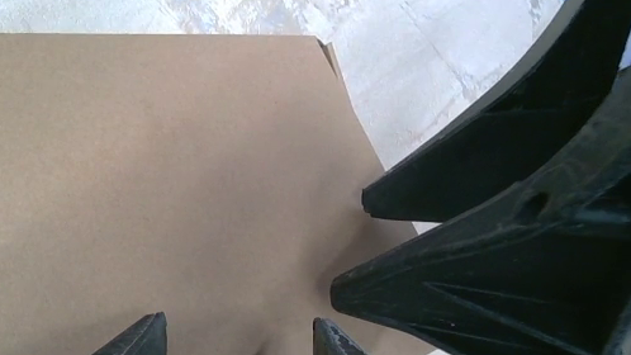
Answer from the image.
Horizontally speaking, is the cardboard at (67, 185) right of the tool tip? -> no
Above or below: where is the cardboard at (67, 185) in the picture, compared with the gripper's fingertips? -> above
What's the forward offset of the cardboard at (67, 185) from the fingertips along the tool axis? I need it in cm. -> 4cm
